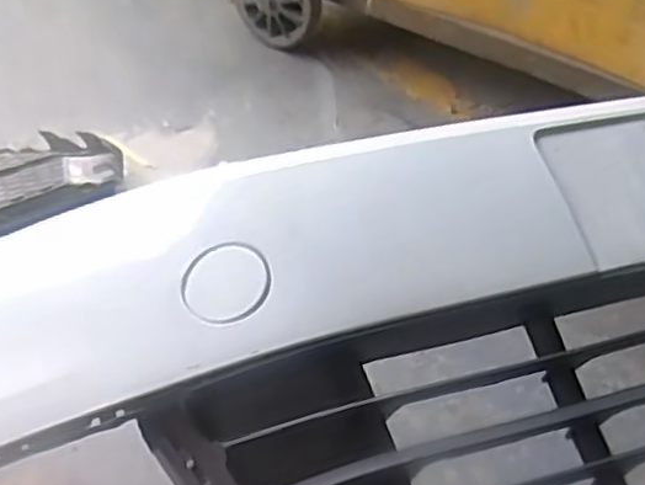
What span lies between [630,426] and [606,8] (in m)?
0.889

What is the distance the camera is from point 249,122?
57.37 inches

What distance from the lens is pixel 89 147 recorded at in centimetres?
129.3

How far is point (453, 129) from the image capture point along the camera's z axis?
539 millimetres

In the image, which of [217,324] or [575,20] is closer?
[217,324]

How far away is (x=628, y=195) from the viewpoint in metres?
0.536

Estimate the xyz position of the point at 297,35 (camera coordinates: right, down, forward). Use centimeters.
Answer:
(-4.8, -39.2, 158.9)

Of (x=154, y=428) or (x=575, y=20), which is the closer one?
(x=154, y=428)

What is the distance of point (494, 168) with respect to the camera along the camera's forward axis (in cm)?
52.4

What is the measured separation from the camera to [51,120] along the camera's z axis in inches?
54.82

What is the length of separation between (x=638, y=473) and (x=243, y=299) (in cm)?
25.7

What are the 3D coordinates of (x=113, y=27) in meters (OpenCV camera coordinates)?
(-0.408, -0.414, 1.626)

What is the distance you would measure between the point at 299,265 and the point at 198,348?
0.076 meters

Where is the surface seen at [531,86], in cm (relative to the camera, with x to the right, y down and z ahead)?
(40.5, -29.6, 158.8)

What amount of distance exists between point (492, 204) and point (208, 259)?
0.600 ft

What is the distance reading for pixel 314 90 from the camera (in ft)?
4.972

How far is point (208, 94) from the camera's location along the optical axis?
4.931 ft

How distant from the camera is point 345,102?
151.4 centimetres

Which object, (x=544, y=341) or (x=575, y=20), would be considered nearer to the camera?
(x=544, y=341)

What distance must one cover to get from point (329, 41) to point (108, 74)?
46.0 centimetres

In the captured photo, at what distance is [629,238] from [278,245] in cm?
22.9
